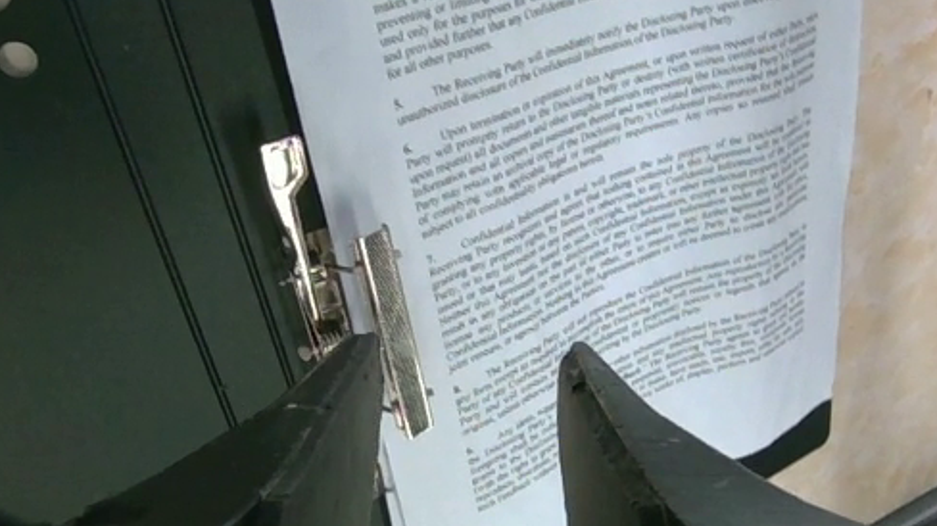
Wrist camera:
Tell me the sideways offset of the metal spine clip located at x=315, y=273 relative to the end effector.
41 mm left
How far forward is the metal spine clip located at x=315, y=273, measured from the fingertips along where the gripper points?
64 mm
